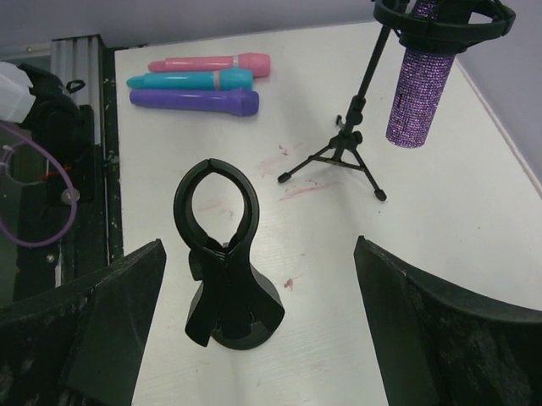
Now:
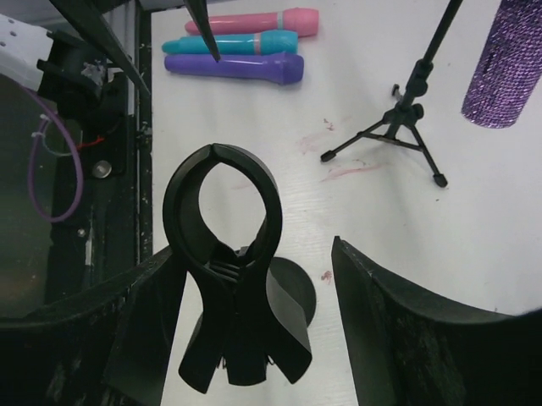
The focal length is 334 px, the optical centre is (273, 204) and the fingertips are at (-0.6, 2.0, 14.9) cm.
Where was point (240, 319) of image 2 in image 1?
[231, 283]
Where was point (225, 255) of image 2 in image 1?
[215, 246]
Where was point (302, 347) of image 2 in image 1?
[279, 306]
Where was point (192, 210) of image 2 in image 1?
[190, 211]
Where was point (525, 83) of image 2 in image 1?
[425, 115]
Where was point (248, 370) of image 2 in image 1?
[237, 328]
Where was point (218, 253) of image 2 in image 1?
[210, 244]
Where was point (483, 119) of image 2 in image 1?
[401, 141]
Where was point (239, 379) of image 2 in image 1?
[230, 335]
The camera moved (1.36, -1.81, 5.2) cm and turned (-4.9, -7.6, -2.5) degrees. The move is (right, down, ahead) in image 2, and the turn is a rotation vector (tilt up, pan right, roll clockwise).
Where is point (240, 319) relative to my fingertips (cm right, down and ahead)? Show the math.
In image 1: (231, 283)
Lens distortion: small
Without the rotation = (231, 283) rotated by (4.9, 7.6, 2.5) degrees = (273, 252)
Disparity in y = 252 - 319 = -67 px
Pixels from centre = 252 - 204 = 48 px
Depth = (focal length * move down - pixels from centre * move ahead) / disparity = (334 * (-1.81) - 48 * 5.2) / (-67) = (-604.54 - 249.6) / (-67) = -854.14 / (-67) = 12.7 cm
Right of the camera = (x - centre x) * depth / focal length = (240 - 273) * 12.7 / 334 = -1.3 cm
Down from the camera = (y - centre y) * depth / focal length = (319 - 204) * 12.7 / 334 = 4.4 cm
From the fingertips = (right, down, depth) - fingertips = (-1.3, 4.4, 12.7) - (-0.6, 2.0, 14.9) = (-0.7, 2.4, -2.2) cm
Is that point where the fingertips would close? maybe
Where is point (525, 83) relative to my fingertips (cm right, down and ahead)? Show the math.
In image 1: (425, 115)
Lens distortion: small
Without the rotation = (425, 115) rotated by (4.9, 7.6, 2.5) degrees = (492, 84)
Disparity in x = 492 - 525 = -33 px
Pixels from centre = 492 - 273 = 219 px
Depth = (focal length * move right - pixels from centre * move ahead) / disparity = (334 * 1.36 - 219 * 5.2) / (-33) = (454.24 - 1138.8) / (-33) = -684.56 / (-33) = 20.7 cm
Right of the camera ~ 15.9 cm
Down from the camera ~ -7.7 cm
From the fingertips = (right, down, depth) - fingertips = (15.9, -7.7, 20.7) - (-0.6, 2.0, 14.9) = (16.5, -9.7, 5.8) cm
Is that point where the fingertips would close? no
